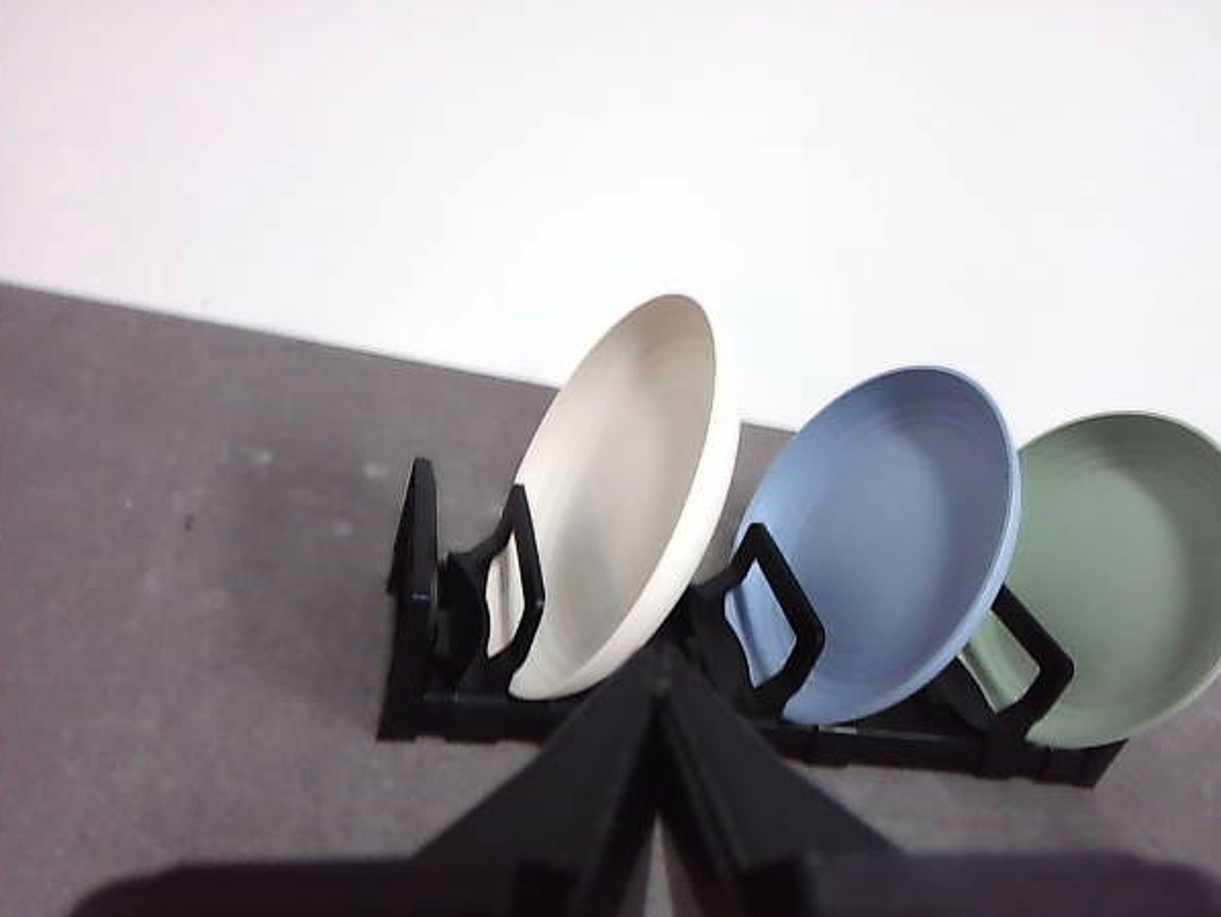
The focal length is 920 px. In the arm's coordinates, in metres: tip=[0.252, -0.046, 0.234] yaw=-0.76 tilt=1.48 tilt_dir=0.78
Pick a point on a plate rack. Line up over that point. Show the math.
Plate rack: at (446, 687)
Where the gripper would land: below the image
Error right in the image ≈ -0.033 m
Error up in the image ≈ 0.225 m
Image right, in the arm's axes = (cos(yaw), sin(yaw)) = (cos(-0.76), sin(-0.76)) = (0.725, -0.689)
Image up, in the arm's axes = (-sin(yaw), cos(yaw)) = (0.689, 0.725)
Move = error right * image right + error up * image up = -0.033 * (0.725, -0.689) + 0.225 * (0.689, 0.725) = (0.131, 0.186) m
New position = tip + move = (0.252, -0.046) + (0.131, 0.186) = (0.383, 0.140) m
Length of the move = sqrt(0.131^2 + 0.186^2) = 0.228 m
Lined up to begin with (within 0.02 m)? 0.228 >= 0.02, so no
